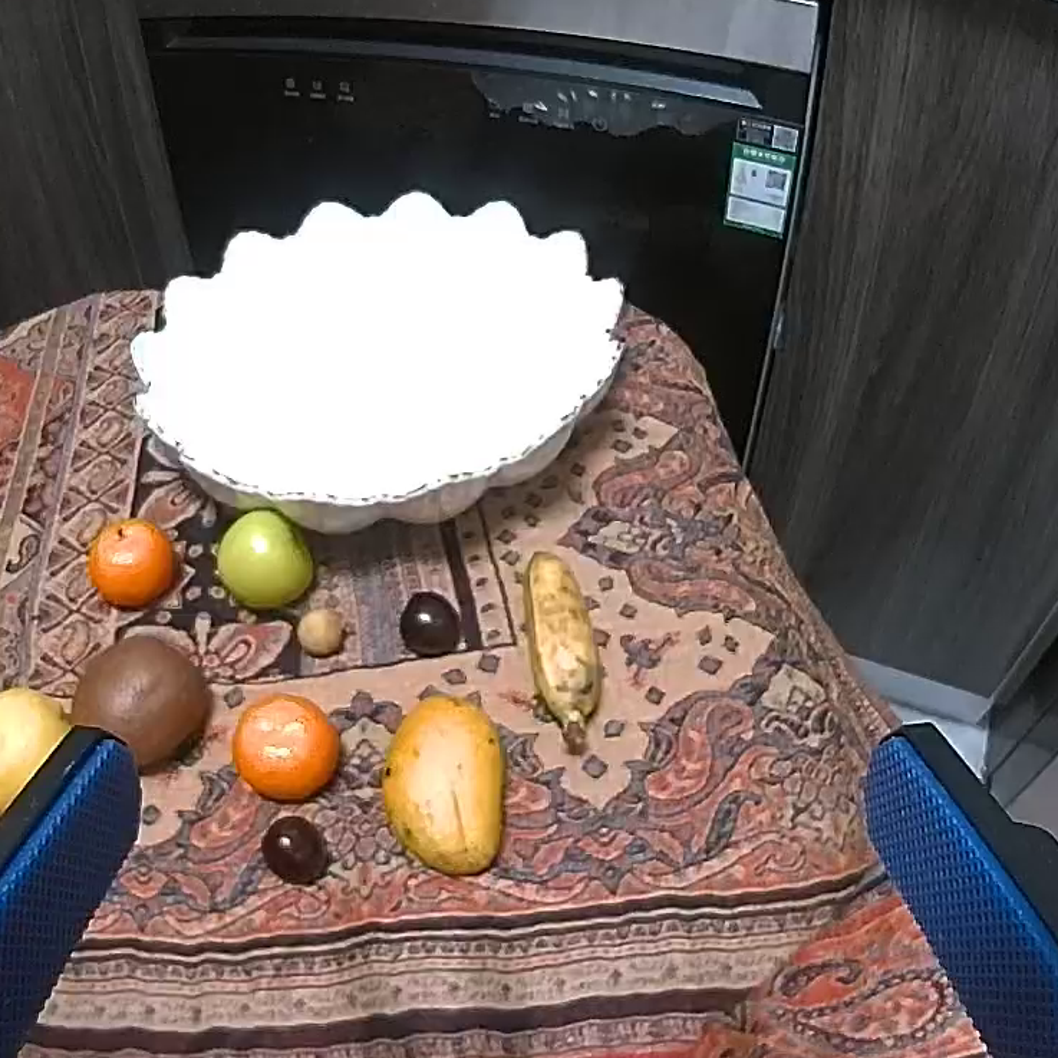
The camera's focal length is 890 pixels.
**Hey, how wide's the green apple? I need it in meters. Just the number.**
0.046

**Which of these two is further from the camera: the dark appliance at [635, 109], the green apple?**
dark appliance

